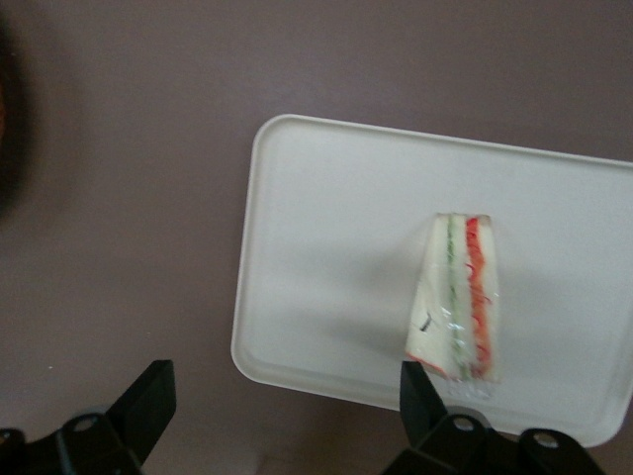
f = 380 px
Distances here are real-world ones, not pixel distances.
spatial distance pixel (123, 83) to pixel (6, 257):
23 cm
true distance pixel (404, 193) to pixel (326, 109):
10 cm
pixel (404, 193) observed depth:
35 cm
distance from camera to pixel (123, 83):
37 cm
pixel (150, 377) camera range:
13 cm
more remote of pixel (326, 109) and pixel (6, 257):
pixel (6, 257)
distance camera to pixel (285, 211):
37 cm
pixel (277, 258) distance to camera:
38 cm
